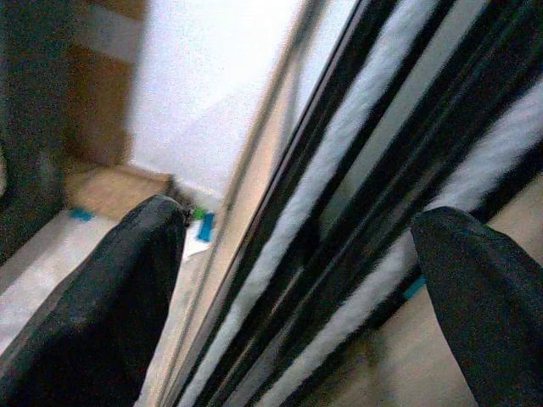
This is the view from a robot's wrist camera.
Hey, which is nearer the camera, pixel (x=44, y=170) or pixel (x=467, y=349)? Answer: pixel (x=467, y=349)
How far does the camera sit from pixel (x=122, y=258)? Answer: 6.5 cm
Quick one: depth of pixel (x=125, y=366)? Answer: 6.5 cm
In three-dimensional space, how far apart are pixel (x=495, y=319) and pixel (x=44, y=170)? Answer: 104.6 cm
